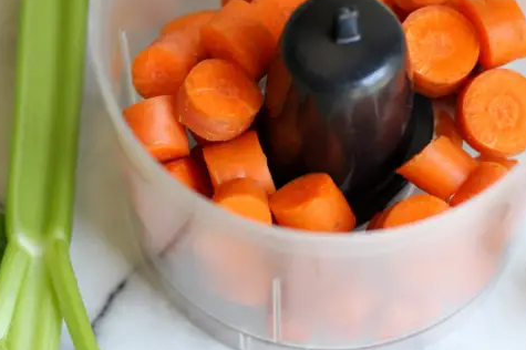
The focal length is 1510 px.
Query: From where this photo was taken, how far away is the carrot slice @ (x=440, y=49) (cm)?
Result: 38.5 cm
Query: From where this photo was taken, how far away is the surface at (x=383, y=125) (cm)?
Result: 36.5 cm
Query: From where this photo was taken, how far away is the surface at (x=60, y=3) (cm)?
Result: 41.1 cm
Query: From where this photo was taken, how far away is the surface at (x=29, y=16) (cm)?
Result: 40.8 cm
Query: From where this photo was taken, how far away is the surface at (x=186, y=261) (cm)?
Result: 37.7 cm
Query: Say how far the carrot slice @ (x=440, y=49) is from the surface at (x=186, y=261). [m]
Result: 0.084 m
